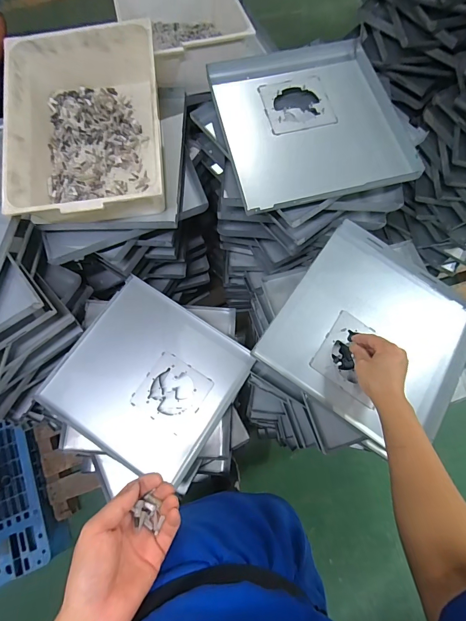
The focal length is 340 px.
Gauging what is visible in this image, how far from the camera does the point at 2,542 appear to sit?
1.017 meters

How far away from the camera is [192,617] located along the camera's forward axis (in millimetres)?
299

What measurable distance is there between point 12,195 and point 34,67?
28.7 centimetres

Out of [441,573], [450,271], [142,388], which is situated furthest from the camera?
[450,271]

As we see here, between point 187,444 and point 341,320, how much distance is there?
1.282 feet

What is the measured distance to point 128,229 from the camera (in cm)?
68.4

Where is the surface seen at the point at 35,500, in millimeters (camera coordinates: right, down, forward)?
(-623, 601, 1060)

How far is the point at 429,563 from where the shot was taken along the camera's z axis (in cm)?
36.5

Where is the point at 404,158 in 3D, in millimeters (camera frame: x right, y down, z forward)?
(311, -276, 610)

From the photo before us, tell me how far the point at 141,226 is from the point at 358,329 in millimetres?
465

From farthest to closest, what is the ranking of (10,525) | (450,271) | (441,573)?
(450,271) > (10,525) > (441,573)

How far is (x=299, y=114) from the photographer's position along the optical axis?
0.676 meters

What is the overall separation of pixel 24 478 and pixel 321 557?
3.363 feet

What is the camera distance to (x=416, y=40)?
880mm

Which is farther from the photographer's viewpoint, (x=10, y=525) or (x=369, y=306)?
(x=10, y=525)

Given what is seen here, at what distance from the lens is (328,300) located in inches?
24.45

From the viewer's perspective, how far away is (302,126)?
66.2cm

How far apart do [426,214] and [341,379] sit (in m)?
0.756

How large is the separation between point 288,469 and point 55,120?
1261 millimetres

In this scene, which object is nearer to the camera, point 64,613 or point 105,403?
point 64,613

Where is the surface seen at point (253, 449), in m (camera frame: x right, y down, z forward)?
(0.076, 0.520, 1.254)

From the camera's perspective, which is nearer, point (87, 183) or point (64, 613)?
point (64, 613)

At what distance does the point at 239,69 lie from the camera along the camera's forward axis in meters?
0.672
